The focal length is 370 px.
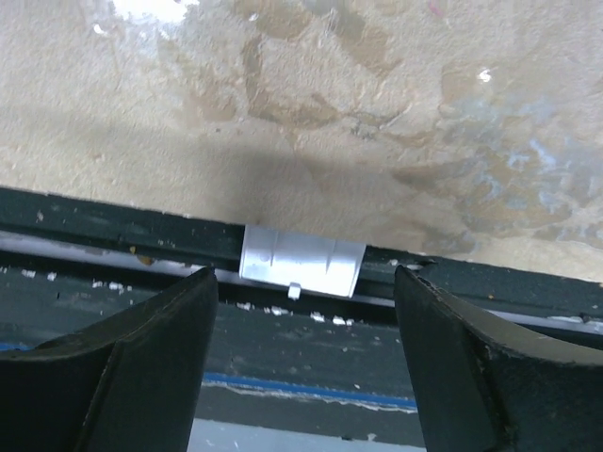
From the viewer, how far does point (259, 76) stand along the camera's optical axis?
0.311ft

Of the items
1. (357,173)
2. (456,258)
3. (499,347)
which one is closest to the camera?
(499,347)

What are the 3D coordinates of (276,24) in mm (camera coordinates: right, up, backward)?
(-8, 49, -86)

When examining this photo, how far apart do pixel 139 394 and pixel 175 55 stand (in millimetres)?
82

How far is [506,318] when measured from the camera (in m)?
0.171

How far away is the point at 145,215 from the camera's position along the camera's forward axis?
150mm

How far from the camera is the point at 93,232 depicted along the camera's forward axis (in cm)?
15.6

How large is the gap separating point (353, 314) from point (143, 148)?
0.103 metres

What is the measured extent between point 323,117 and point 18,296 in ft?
0.502

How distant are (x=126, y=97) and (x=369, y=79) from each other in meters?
0.066

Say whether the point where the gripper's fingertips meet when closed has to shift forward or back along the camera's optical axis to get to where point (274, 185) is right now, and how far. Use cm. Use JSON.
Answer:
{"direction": "back", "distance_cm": 3.3}

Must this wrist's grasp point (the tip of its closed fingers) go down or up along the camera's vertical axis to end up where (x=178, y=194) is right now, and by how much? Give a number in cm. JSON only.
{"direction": "up", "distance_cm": 3.0}

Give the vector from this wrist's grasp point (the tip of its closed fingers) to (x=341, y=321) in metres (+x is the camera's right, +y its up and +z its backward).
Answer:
(0.015, -0.020, -0.007)

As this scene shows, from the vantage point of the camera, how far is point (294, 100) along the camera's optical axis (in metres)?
0.098

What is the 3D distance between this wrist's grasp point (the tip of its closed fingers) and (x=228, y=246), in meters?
0.036

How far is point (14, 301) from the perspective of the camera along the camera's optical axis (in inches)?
6.31

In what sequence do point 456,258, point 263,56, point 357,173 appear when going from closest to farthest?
point 263,56 < point 357,173 < point 456,258

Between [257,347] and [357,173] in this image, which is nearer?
[357,173]

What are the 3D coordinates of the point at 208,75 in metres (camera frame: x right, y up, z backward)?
(-0.026, 0.040, -0.095)

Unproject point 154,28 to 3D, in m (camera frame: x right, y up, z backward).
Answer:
(-0.037, 0.049, -0.088)

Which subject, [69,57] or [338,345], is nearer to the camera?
[69,57]

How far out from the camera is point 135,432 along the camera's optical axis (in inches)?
3.22

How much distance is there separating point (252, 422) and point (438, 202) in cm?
17.4

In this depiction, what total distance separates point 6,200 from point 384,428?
0.720 feet

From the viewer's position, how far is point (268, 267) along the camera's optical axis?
0.153 metres

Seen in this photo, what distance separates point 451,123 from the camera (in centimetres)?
10.0

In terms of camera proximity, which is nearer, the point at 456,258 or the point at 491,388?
the point at 491,388
